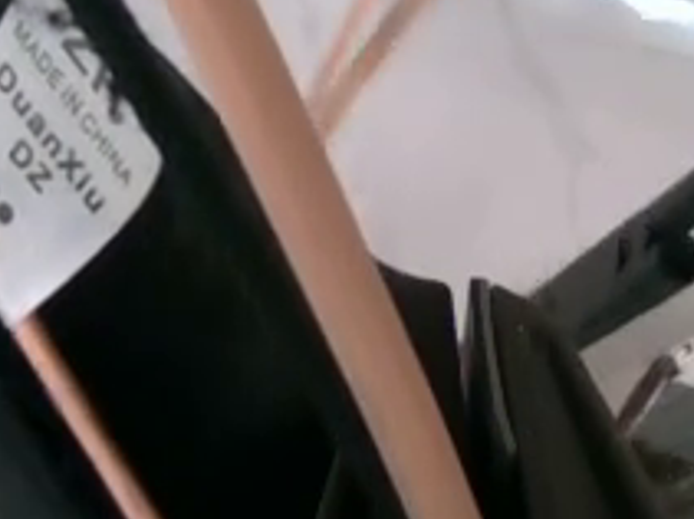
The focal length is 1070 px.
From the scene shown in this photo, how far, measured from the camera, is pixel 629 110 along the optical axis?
4.510ft

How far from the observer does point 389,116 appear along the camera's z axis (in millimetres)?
1291

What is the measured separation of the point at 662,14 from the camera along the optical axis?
56.47 inches

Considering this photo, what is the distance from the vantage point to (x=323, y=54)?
1.29 meters

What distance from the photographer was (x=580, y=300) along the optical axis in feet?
1.71

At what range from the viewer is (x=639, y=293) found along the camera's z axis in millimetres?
483

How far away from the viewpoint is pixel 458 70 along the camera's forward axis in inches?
52.49

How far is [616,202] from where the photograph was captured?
4.352 ft

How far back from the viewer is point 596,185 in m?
1.33
